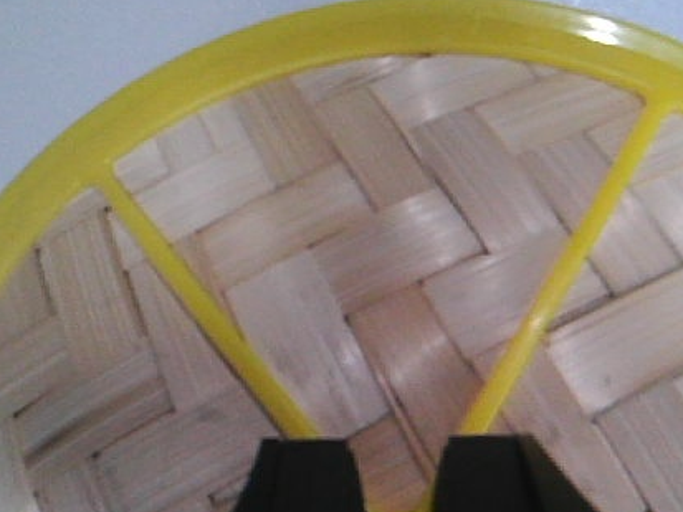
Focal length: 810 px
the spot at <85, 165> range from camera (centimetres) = 16
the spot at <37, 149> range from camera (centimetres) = 33
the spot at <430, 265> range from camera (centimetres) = 15
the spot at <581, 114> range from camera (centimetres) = 16
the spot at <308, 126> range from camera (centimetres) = 16
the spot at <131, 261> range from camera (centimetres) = 15
